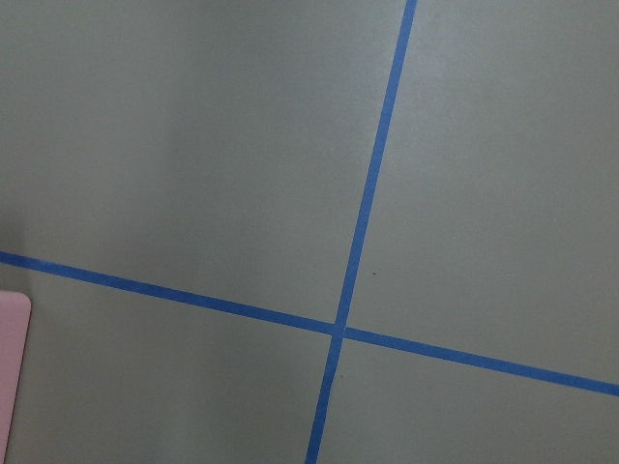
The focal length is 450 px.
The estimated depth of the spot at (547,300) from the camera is 407 mm.
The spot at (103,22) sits 420 mm from the camera.
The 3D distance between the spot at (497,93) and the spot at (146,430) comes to 443 mm.
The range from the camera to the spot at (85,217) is 402 mm.
